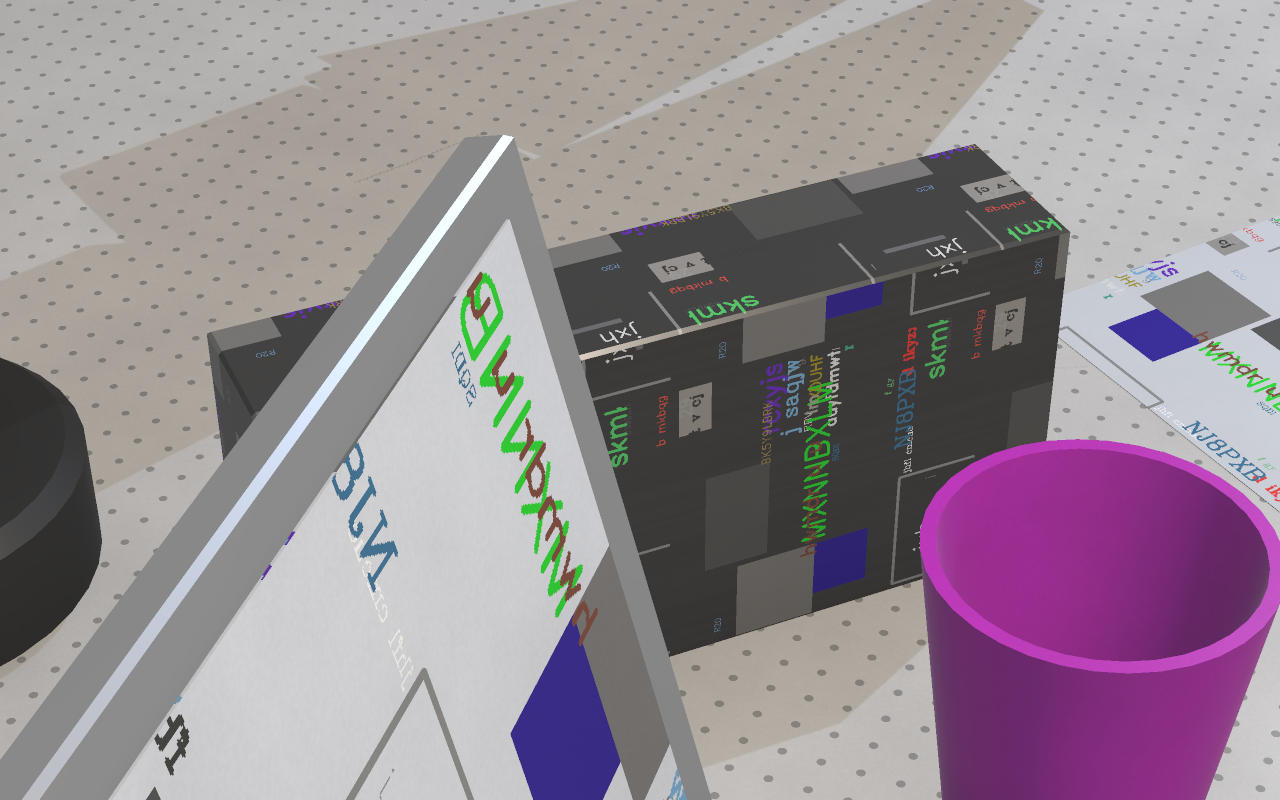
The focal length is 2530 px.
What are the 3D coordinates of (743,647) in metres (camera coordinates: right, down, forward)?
(0.023, 0.054, 0.556)

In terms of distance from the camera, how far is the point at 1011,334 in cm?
54.2

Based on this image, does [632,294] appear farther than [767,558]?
No

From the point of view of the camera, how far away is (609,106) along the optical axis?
0.747 m

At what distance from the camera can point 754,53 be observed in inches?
30.39

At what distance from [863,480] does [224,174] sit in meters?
0.251

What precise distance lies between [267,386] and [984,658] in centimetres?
14.7

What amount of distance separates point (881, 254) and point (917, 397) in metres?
0.035

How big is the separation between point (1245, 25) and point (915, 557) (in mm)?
293

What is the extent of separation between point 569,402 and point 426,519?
0.159 feet

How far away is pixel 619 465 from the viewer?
51.5 cm

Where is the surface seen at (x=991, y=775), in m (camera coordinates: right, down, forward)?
(0.065, 0.069, 0.468)

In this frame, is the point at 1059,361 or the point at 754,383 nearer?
the point at 754,383

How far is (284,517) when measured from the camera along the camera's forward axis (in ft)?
0.970

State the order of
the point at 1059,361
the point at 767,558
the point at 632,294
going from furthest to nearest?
1. the point at 1059,361
2. the point at 767,558
3. the point at 632,294

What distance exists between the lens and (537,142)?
73.0 centimetres

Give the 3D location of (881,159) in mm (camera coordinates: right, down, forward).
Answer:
(69, -69, 722)

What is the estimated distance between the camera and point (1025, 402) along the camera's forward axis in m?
0.555

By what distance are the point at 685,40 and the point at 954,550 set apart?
0.332 m

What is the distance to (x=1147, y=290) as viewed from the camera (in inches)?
26.27

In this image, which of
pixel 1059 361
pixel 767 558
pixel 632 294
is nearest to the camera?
pixel 632 294

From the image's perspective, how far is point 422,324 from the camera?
1.076 feet
